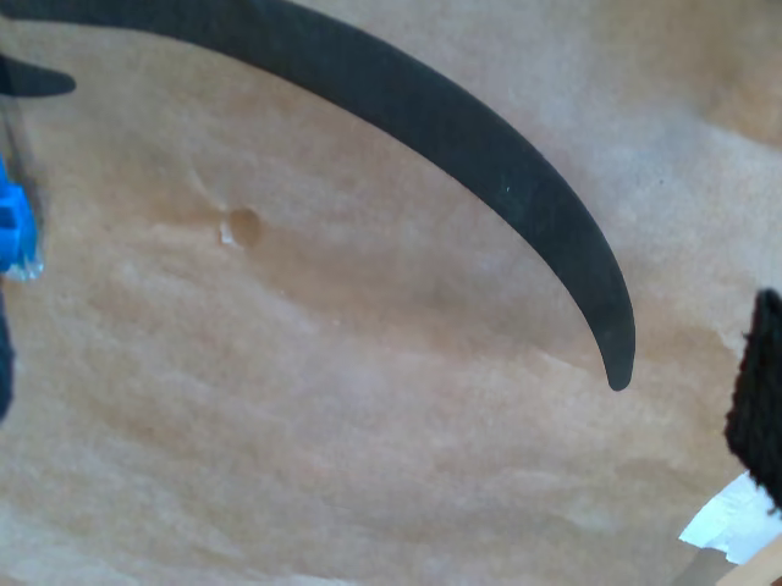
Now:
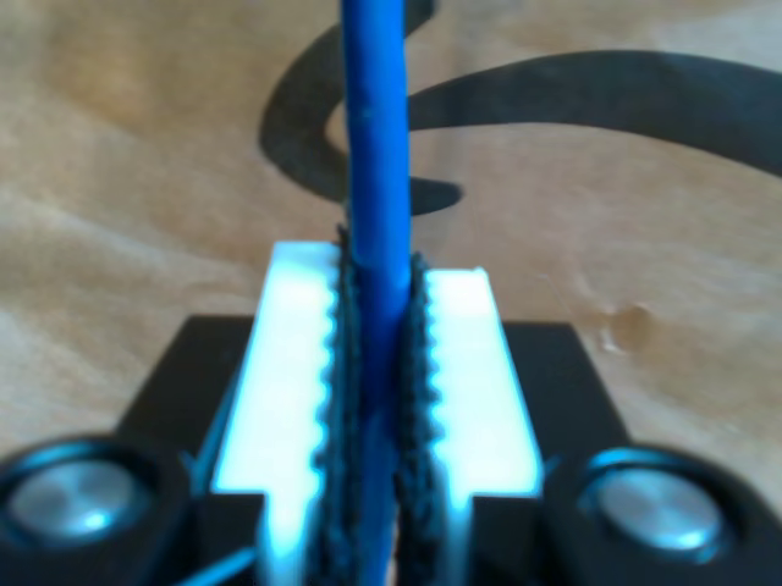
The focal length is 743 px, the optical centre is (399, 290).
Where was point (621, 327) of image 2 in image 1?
[237, 225]
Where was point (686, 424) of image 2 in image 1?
[297, 313]
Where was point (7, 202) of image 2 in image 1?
out of view
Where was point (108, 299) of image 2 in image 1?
out of view
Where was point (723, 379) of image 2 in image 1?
[326, 279]
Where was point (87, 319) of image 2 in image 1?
out of view
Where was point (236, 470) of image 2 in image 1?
out of view
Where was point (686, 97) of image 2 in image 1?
[271, 29]
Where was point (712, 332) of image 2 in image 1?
[314, 239]
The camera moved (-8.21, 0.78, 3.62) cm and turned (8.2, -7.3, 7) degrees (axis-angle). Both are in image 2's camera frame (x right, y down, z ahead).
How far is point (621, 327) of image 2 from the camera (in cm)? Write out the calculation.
In image 1: (237, 225)
Lens distortion: small
Without the rotation = (237, 225) rotated by (-8.2, 7.3, -7) degrees = (334, 346)
Disparity in x = 334 - 621 = -287 px
Pixels from centre = 334 - 399 = -65 px
Depth = (focal length · move right - pixels from centre · move ahead) / disparity = (743 · (-8.21) - (-65) · 3.62) / (-287) = (-6100.03 - (-235.3)) / (-287) = -5864.73 / (-287) = 20.4 cm
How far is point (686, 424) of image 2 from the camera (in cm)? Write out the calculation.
In image 1: (297, 313)
Lens distortion: small
Without the rotation = (297, 313) rotated by (-8.2, 7.3, -7) degrees = (401, 426)
Disparity in x = 401 - 686 = -285 px
Pixels from centre = 401 - 399 = 2 px
Depth = (focal length · move right - pixels from centre · move ahead) / disparity = (743 · (-8.21) - 2 · 3.62) / (-285) = (-6100.03 - 7.24) / (-285) = -6107.27 / (-285) = 21.4 cm
